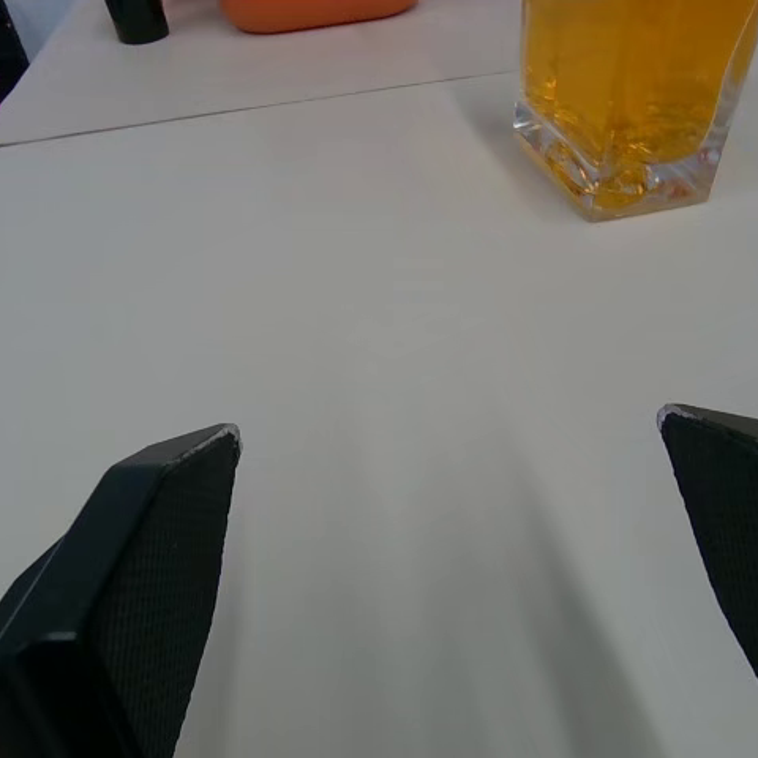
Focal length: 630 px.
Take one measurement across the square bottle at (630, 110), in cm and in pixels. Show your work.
True span ≈ 9.6 cm
Edge pixels: (515, 110), (733, 110)
Span in pixels = 733 - 515 = 218 px
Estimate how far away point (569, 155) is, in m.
0.261
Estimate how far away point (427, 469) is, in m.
0.173
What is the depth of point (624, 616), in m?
0.138
